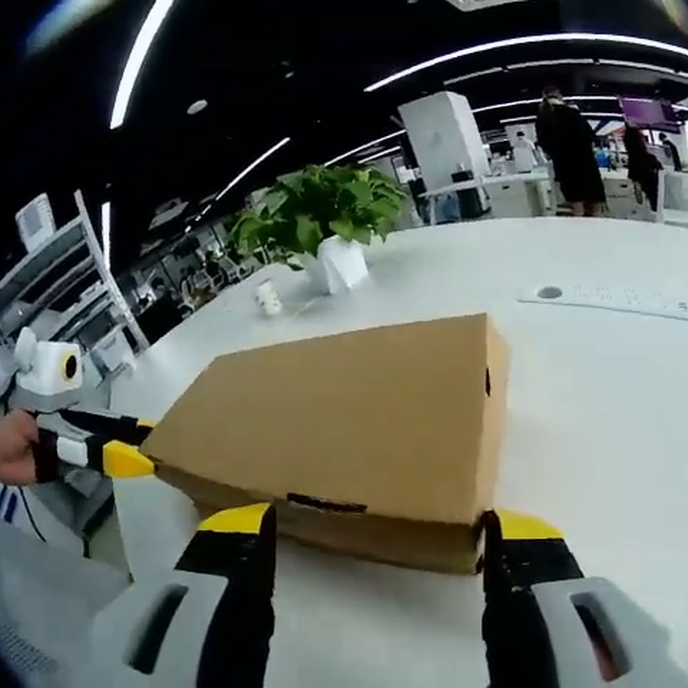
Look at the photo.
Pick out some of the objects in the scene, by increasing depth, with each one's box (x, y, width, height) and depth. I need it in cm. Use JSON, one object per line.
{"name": "green potted plant", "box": [232, 166, 174, 128], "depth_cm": 54.2}
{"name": "white cup", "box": [255, 280, 27, 35], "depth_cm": 68.6}
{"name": "white cabinet", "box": [486, 182, 47, 36], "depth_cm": 245.4}

